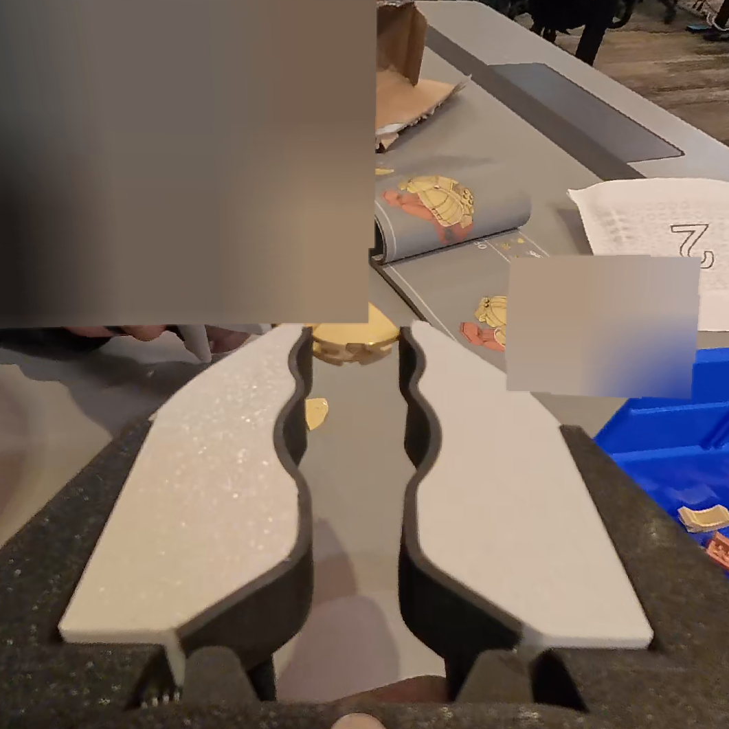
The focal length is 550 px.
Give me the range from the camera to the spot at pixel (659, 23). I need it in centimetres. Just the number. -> 426.0
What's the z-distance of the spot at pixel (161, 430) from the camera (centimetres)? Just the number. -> 9.1
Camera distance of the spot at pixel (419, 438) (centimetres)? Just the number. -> 10.3
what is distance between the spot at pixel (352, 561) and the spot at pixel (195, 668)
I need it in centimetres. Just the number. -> 18.6
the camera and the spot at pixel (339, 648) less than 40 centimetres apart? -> yes
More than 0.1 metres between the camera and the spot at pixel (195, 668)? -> no
